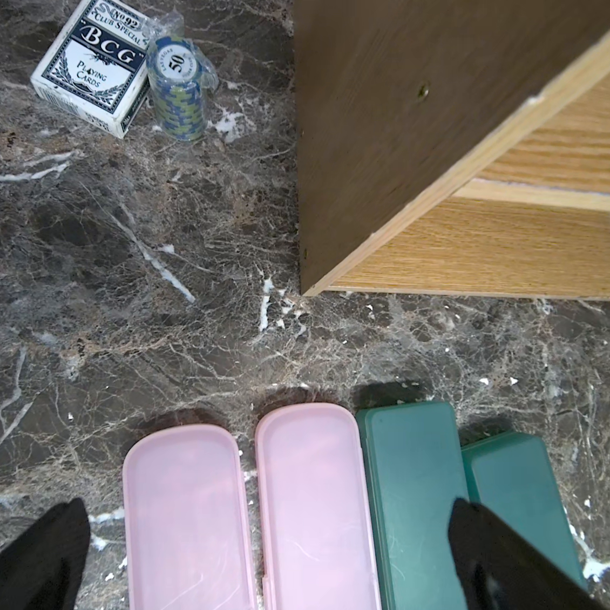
To center on the green case at column 408, row 435, the arm must translate right.
Along the tool axis, the green case at column 408, row 435 sits beyond the tool tip by 13.3cm.
